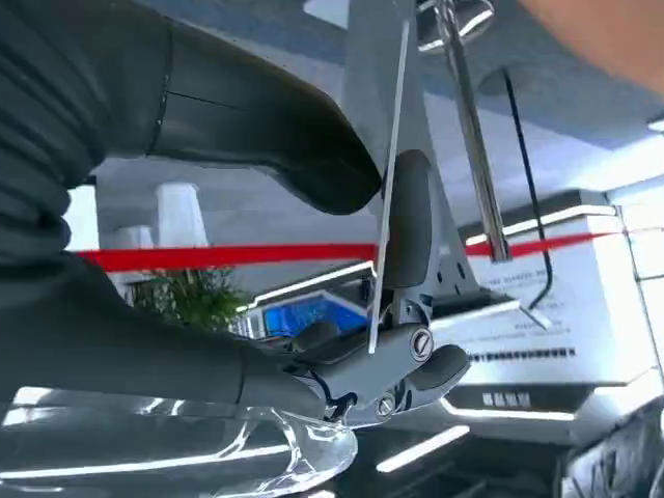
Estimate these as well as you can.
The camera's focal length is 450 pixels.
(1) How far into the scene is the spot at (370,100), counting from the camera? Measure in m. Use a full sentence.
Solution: The range from the camera to the spot at (370,100) is 1.24 meters.
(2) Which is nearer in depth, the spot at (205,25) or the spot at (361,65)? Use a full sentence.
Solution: Of the spot at (361,65) and the spot at (205,25), the one nearer the lens is the spot at (361,65).
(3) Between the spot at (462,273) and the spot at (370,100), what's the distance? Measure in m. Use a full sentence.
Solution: The spot at (462,273) and the spot at (370,100) are 0.54 meters apart.
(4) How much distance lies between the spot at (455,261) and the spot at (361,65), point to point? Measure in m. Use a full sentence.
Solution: The distance separating the spot at (455,261) and the spot at (361,65) is roughly 0.61 meters.
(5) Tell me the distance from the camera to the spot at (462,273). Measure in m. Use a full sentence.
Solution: The distance from the camera to the spot at (462,273) is 1.19 meters.
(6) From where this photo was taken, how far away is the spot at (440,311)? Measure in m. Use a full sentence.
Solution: The photo places the spot at (440,311) at a depth of 1.06 meters.
